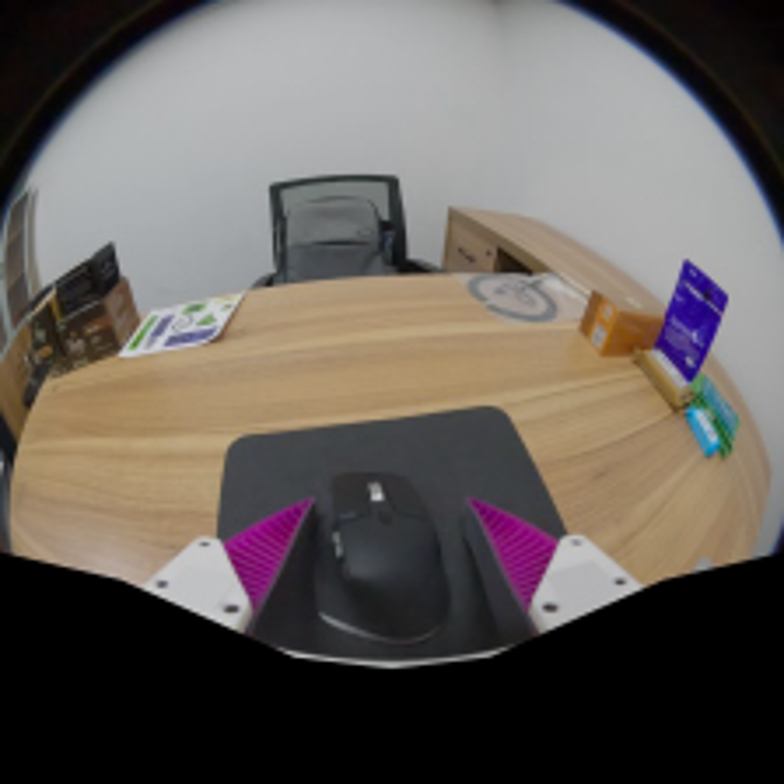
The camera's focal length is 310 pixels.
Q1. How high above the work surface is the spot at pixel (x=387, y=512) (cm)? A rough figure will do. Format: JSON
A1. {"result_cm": 4}

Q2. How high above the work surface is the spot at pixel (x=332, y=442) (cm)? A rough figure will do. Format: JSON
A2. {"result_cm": 0}

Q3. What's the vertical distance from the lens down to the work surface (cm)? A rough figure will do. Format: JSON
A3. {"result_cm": 21}

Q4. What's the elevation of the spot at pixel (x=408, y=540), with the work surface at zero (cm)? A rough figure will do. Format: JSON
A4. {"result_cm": 5}

